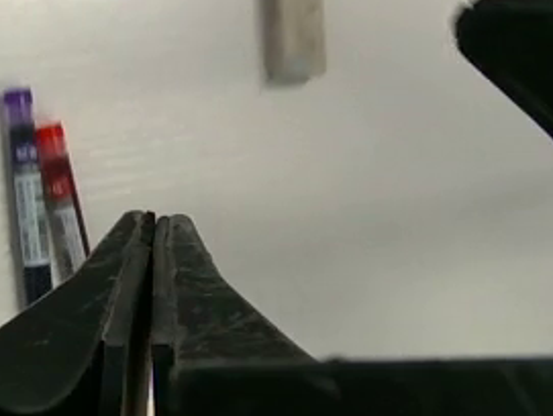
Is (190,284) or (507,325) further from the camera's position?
(507,325)

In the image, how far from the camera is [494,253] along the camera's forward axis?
14.88 inches

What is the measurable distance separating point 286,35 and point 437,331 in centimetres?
14.7

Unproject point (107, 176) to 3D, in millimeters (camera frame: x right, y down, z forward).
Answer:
(-60, -11, 276)

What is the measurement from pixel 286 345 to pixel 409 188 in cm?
26.9

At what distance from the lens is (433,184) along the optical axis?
0.36 meters

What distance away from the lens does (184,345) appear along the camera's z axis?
3.35 inches

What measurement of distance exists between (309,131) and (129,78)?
79 millimetres

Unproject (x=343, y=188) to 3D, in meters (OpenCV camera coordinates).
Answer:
(0.027, -0.008, 0.332)

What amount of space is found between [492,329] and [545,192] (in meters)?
0.07

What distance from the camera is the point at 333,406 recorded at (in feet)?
0.11

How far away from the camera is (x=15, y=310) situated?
10.27 inches

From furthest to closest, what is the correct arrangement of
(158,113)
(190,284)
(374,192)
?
(374,192) > (158,113) > (190,284)

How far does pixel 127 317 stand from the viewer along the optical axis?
3.89 inches

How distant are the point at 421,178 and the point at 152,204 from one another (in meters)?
0.13

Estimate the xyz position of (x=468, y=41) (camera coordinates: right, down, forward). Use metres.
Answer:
(0.044, -0.039, 0.188)

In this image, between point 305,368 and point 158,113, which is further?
point 158,113

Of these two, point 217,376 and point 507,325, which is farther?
point 507,325

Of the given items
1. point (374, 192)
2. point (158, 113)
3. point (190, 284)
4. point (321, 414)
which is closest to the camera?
point (321, 414)

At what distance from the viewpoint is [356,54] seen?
0.33m

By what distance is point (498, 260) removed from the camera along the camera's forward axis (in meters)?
0.38

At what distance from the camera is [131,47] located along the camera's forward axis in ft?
0.92

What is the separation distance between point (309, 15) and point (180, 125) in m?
0.07
